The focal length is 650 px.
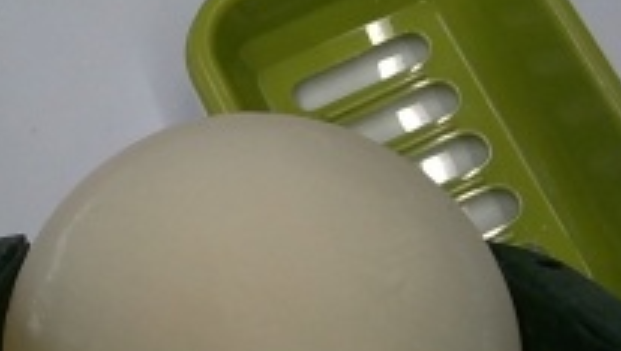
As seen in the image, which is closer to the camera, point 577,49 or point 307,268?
point 307,268

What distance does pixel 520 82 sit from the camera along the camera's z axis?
0.200 metres

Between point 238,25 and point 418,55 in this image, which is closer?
point 238,25

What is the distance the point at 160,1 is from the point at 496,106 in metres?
0.108

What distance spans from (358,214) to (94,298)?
3.2 centimetres

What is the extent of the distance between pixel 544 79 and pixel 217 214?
14.2 centimetres

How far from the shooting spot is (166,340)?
2.81 inches

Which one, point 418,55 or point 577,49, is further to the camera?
point 418,55

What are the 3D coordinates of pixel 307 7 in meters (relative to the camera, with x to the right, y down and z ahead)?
(-0.002, -0.048, 0.194)

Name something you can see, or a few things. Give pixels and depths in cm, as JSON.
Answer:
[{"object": "green soap dish", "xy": [508, 79], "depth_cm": 20.2}]

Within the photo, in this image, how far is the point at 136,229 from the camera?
74mm

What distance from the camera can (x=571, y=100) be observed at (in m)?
0.188

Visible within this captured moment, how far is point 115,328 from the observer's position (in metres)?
0.071

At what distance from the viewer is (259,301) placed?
2.87 inches

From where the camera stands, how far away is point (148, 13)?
21.1cm

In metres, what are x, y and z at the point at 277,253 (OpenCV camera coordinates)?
(-0.004, 0.009, 0.074)

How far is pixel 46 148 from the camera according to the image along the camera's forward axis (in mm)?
196

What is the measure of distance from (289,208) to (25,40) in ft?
0.542
